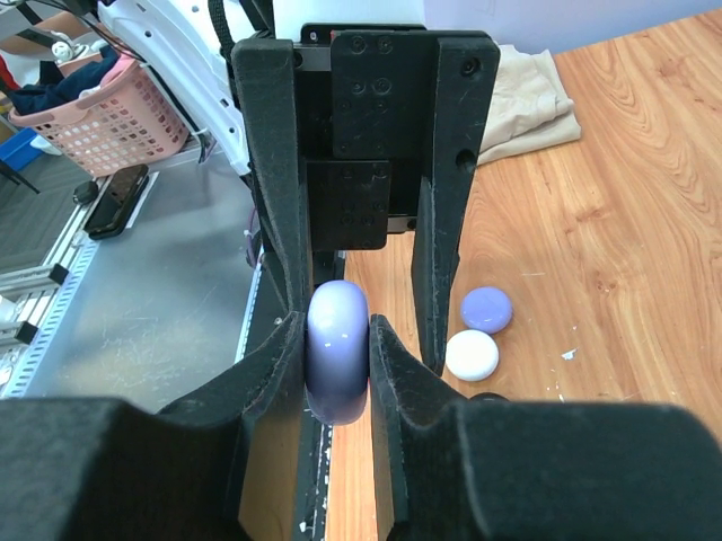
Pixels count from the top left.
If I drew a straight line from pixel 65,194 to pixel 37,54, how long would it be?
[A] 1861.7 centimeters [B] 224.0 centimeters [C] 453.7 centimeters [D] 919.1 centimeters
B
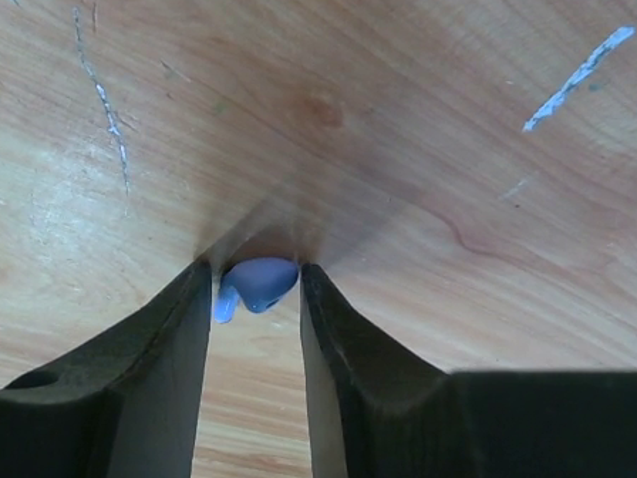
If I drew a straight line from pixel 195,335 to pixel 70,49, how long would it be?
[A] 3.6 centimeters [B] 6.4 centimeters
B
